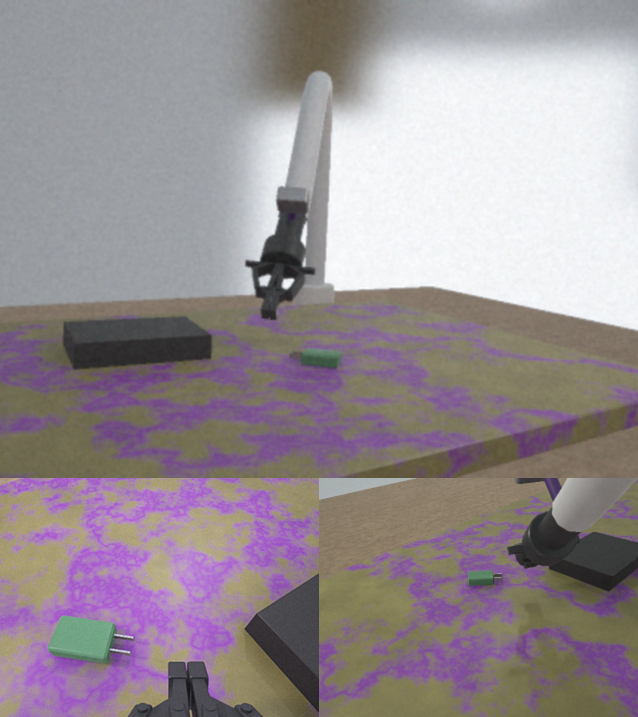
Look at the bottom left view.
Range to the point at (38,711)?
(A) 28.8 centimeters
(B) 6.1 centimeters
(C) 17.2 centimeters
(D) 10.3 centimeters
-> (C)
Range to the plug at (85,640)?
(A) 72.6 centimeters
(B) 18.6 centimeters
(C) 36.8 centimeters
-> (B)
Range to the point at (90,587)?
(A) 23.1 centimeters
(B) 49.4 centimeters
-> (A)
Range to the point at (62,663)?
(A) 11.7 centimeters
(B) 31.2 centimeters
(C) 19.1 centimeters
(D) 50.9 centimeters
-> (C)
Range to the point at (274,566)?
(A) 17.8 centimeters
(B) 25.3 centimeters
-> (B)
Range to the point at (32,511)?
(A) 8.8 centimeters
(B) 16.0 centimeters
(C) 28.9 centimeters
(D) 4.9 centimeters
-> (C)
